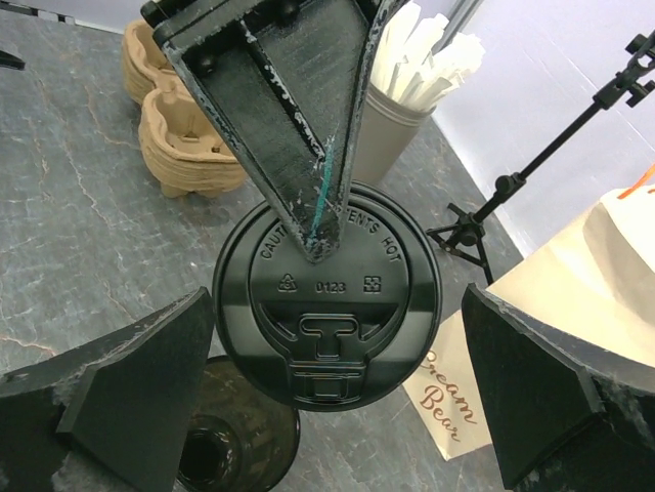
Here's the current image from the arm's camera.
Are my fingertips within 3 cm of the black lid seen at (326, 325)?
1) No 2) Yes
2
